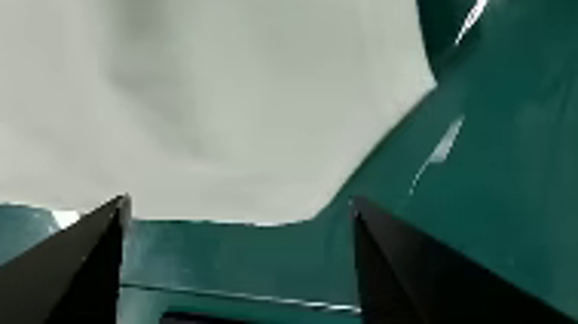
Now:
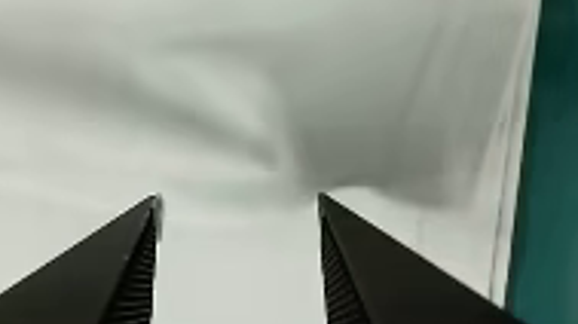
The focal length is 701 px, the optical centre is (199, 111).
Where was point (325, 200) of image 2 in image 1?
on the gripper
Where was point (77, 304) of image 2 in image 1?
on the gripper
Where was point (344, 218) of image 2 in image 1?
on the gripper
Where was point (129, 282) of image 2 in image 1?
on the gripper
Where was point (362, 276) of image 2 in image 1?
on the gripper
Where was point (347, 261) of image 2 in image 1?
on the gripper
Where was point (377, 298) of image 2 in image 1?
on the gripper
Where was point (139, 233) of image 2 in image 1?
on the gripper
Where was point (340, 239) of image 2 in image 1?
on the gripper
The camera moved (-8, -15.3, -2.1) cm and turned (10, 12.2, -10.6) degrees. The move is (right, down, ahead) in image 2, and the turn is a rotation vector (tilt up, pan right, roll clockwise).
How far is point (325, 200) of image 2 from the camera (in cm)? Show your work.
In image 1: it moves with the camera, so can't triangulate
Depth ≈ 16.3 cm
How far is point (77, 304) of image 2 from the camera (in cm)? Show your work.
In image 1: it moves with the camera, so can't triangulate
Depth ≈ 11.2 cm
